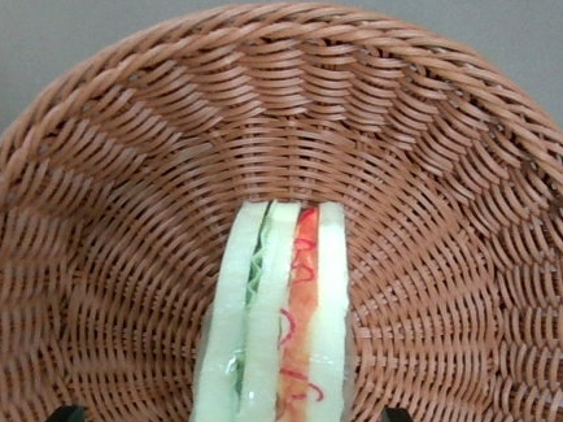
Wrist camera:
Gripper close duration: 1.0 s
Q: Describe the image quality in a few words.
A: Slightly soft and grainy, evenly lit
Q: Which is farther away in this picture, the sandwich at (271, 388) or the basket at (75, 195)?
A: the basket
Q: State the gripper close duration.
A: 1.0 s
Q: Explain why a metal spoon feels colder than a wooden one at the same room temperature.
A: Metal conducts heat away from your hand faster than wood does, so it feels colder.
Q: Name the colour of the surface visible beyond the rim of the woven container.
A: The surface beyond the rim is grey.
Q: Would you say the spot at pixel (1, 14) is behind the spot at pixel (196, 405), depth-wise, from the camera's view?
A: yep
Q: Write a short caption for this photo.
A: A wrapped sandwich with layered fillings rests inside a round wicker basket.
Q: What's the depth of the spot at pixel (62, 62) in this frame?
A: approx. 24.9 cm
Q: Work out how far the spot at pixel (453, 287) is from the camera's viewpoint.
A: approx. 24.1 cm
